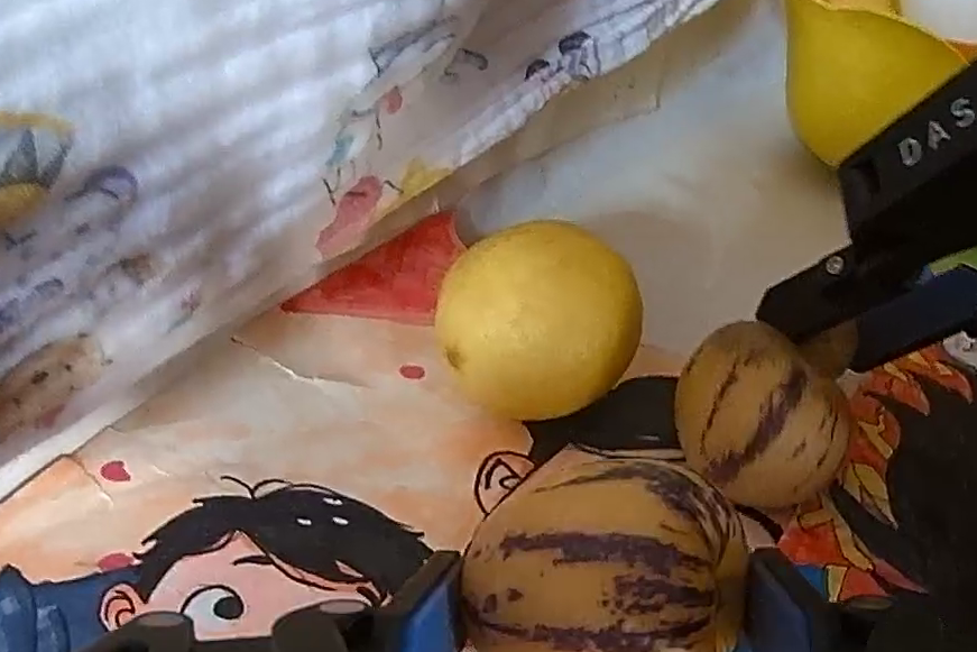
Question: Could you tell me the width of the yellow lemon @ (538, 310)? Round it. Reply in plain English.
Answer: Around 2 inches across.

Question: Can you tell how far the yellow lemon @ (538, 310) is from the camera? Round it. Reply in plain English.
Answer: Roughly 8 inches from the viewpoint.

